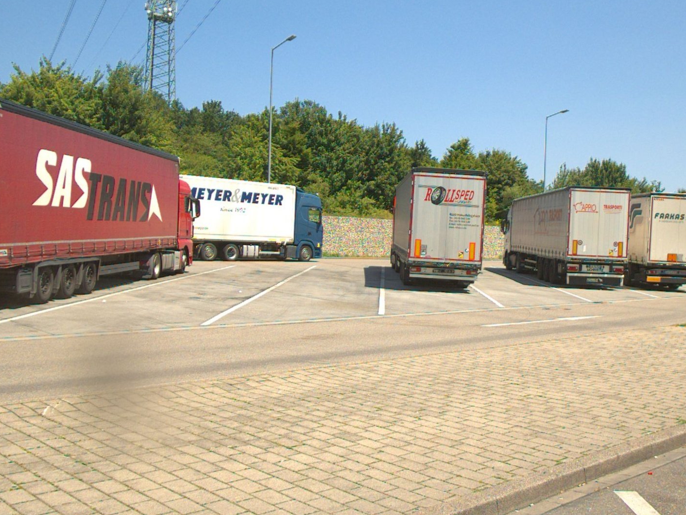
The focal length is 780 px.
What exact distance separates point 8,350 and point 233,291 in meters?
11.8

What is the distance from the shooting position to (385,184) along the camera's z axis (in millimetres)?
60193

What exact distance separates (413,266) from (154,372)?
19.8m

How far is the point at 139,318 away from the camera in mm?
16260

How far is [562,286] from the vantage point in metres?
32.1

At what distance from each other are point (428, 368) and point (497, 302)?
48.6ft

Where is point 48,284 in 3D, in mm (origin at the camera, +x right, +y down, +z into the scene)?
(-6651, 582, 18320)

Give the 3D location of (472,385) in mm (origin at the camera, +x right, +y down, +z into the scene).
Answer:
(1365, 1279, 8163)

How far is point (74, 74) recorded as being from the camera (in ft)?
150

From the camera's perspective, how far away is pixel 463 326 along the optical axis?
52.2 feet

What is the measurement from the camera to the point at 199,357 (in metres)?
10.9

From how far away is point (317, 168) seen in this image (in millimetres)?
56369

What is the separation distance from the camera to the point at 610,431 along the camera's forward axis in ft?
20.8

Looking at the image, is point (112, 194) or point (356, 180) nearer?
point (112, 194)

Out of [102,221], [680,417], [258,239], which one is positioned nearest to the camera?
[680,417]

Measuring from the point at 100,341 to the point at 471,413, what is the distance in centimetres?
776

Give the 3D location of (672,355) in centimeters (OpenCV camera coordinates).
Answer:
(465, 132, 1080)

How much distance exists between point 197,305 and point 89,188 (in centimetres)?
400

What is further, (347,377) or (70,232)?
(70,232)

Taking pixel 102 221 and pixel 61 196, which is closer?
pixel 61 196

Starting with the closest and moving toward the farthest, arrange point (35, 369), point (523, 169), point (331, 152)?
point (35, 369) → point (331, 152) → point (523, 169)

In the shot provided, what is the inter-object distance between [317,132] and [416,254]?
31770 mm

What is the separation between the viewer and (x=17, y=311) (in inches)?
658
